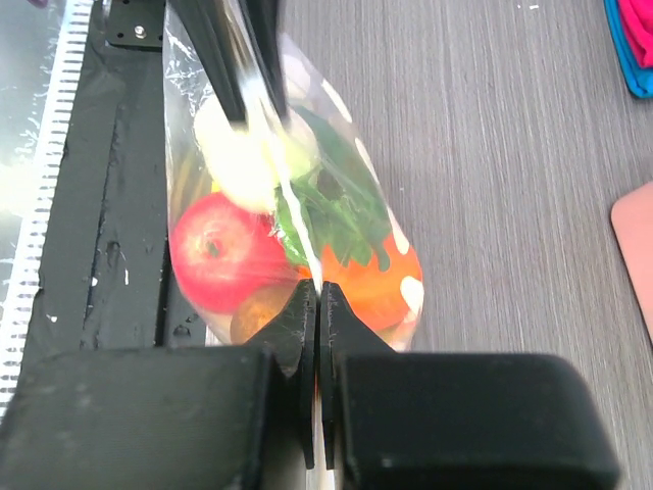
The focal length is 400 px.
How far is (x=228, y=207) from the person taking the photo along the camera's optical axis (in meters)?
0.205

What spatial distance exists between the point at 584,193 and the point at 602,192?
2.0 centimetres

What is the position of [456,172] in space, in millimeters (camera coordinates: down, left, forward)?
(-71, -127, 393)

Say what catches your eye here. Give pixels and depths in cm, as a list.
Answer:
- red apple [219,250]: 21.1 cm

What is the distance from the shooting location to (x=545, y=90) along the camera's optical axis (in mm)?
422

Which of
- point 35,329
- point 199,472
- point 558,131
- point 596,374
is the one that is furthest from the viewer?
point 558,131

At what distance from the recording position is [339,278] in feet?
0.562

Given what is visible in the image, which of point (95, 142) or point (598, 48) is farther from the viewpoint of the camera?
point (598, 48)

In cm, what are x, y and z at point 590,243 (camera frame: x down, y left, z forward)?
(-0.1, -25.6, 38.6)

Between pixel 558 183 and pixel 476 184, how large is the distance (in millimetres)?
86

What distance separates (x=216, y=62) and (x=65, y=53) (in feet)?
1.226

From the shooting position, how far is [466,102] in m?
0.412

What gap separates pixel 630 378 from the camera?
1.177 feet

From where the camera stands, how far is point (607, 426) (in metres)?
0.348

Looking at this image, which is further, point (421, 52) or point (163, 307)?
point (421, 52)

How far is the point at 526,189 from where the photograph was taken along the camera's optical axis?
395mm

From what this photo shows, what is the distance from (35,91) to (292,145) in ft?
1.160

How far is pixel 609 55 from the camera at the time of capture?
17.25 inches
